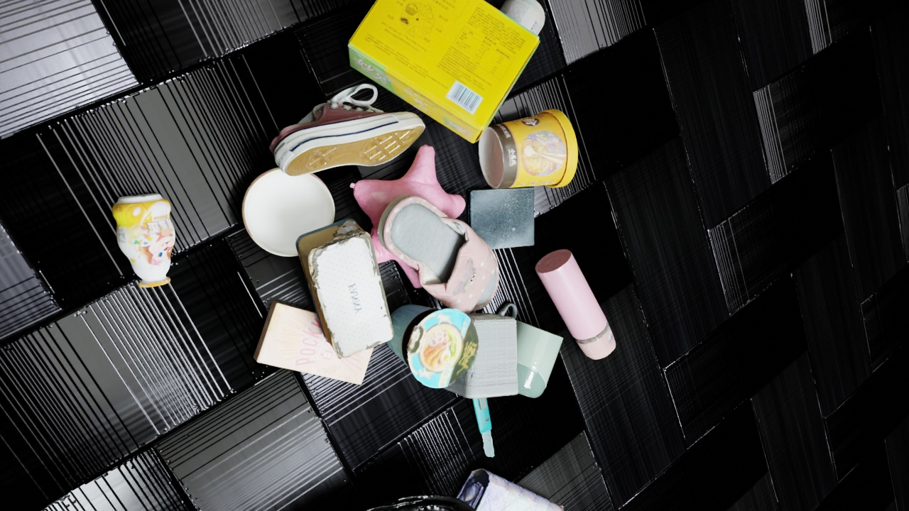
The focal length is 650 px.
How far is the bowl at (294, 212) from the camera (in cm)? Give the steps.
Edge pixels: (241, 212), (335, 212)
Actual size: about 12.1 cm
Size in pixels = 335 - 241 = 94 px
Depth = focal length * actual size / size in pixels = 650 * 12.1 / 94 = 83.7 cm
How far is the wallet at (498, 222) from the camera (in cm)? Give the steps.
Edge pixels: (469, 218), (534, 218)
Actual size: about 10.3 cm
Size in pixels = 534 - 469 = 65 px
Depth = focal length * actual size / size in pixels = 650 * 10.3 / 65 = 103.0 cm
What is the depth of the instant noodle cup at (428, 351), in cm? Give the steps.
Edge pixels: (387, 344), (478, 344)
Actual size: about 13.0 cm
Size in pixels = 478 - 387 = 91 px
Depth = focal length * actual size / size in pixels = 650 * 13.0 / 91 = 92.9 cm
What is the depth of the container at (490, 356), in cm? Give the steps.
Edge pixels: (481, 314), (481, 398)
Actual size: about 12.7 cm
Size in pixels = 398 - 314 = 84 px
Depth = focal length * actual size / size in pixels = 650 * 12.7 / 84 = 98.3 cm
